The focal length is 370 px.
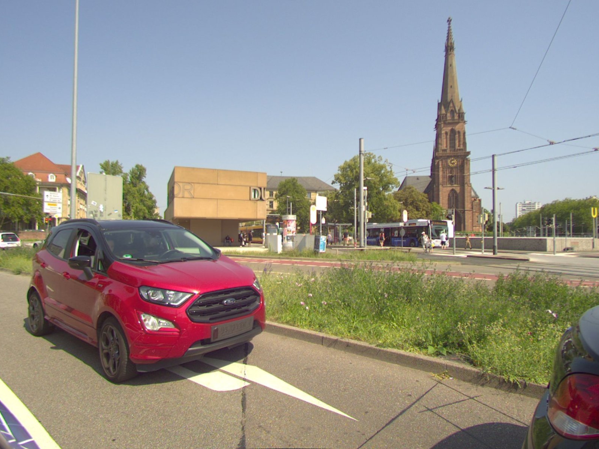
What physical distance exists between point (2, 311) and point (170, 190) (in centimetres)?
3414

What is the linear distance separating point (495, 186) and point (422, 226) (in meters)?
11.3

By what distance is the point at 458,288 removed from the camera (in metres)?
6.50

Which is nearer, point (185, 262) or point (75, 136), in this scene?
point (185, 262)

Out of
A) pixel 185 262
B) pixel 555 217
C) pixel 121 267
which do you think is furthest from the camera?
pixel 555 217

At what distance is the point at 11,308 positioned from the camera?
7.12 metres

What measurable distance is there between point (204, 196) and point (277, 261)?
59.5 ft

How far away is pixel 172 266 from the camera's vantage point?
390 centimetres

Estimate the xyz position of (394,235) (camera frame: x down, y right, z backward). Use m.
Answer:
(1.25, 10.65, -42.59)

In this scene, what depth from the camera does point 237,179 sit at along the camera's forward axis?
37.2 m

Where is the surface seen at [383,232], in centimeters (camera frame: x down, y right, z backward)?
(88, 994, -4444)

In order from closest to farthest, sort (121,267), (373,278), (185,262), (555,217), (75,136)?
(121,267) < (185,262) < (373,278) < (75,136) < (555,217)

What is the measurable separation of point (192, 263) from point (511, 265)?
19.5 meters

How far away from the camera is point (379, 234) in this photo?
4783 centimetres

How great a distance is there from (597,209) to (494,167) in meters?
20.8

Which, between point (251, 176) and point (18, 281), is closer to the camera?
point (18, 281)

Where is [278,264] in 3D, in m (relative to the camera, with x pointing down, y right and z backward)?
(1.88, -1.03, -18.16)

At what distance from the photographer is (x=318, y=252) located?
2048 centimetres

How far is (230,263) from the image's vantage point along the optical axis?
14.6 feet

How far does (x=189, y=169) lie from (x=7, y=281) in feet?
82.7

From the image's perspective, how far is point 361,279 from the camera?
22.3ft

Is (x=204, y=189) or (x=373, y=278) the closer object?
(x=373, y=278)

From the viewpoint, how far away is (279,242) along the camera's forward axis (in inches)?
937
